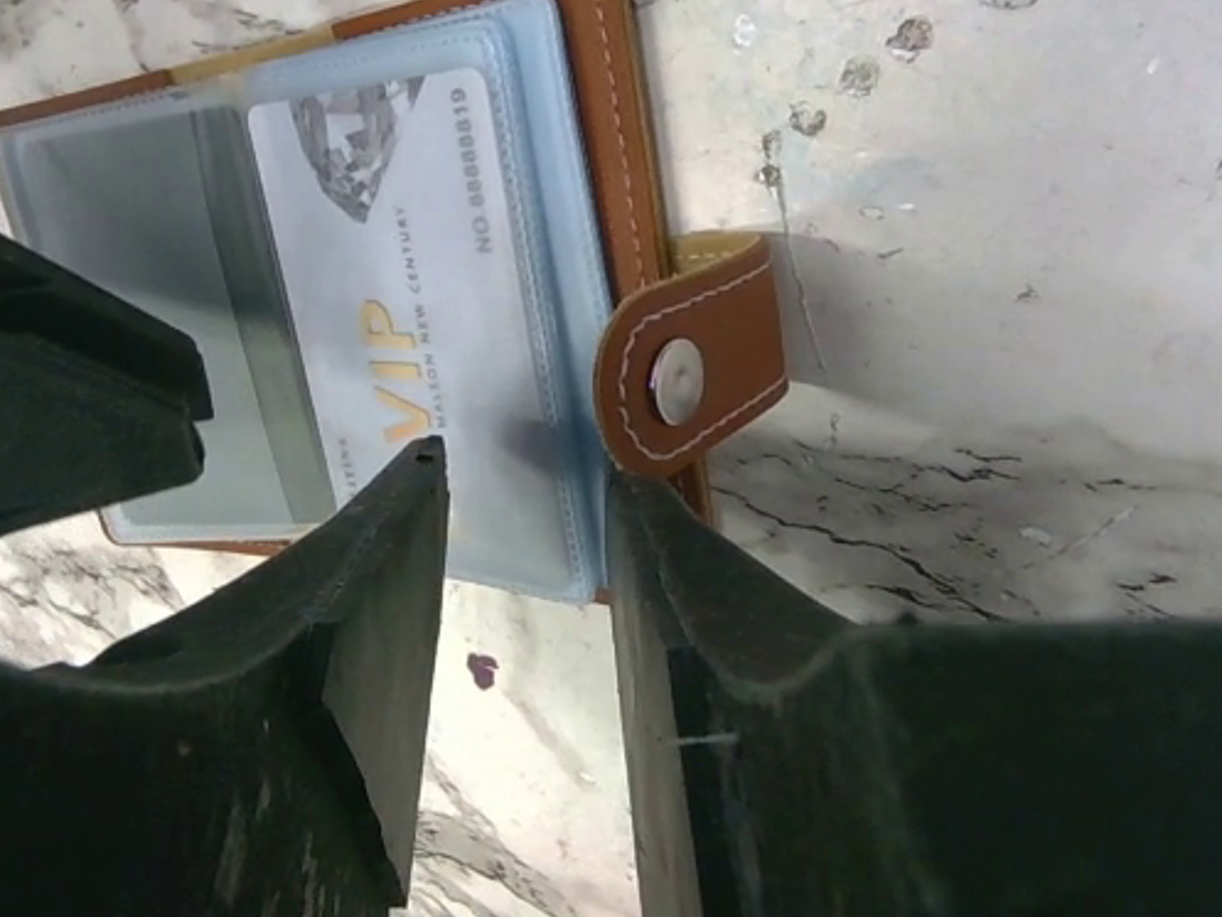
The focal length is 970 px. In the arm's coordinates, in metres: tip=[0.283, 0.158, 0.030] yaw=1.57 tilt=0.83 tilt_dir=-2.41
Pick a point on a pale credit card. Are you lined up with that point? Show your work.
Pale credit card: pixel (392, 224)
Spot straight below the gripper: (547, 449)
Error right in the picture ≈ -0.029 m
Error up in the picture ≈ 0.034 m
Picture right, in the arm's axes = (cos(yaw), sin(yaw)) = (cos(1.57), sin(1.57)) = (0.001, 1.000)
Picture up, in the arm's axes = (-sin(yaw), cos(yaw)) = (-1.000, 0.001)
Move = error right * picture right + error up * picture up = -0.029 * (0.001, 1.000) + 0.034 * (-1.000, 0.001) = (-0.034, -0.029) m
Target = tip + move = (0.283, 0.158) + (-0.034, -0.029) = (0.249, 0.129) m
Distance to move = sqrt((-0.034)^2 + (-0.029)^2) = 0.045 m
Lined up (within 0.02 m)? 0.045 >= 0.02, so no
